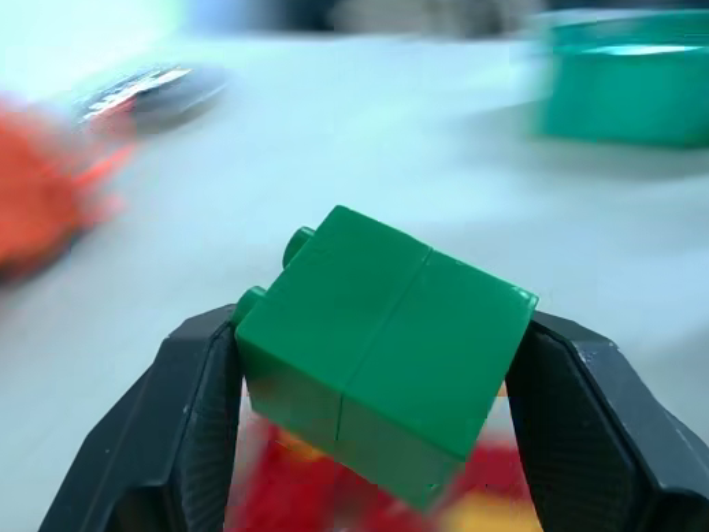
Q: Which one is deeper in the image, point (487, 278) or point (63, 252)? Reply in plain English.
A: Point (63, 252) is further away.
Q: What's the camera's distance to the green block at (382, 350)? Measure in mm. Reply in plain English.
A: About 87 millimetres from the camera.
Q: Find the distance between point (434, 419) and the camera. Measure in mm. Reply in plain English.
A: About 80 millimetres from the camera.
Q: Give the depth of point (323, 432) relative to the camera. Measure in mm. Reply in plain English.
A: It's about 98 millimetres away.
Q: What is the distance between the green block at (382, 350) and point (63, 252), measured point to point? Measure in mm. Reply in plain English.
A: I get 358 millimetres.
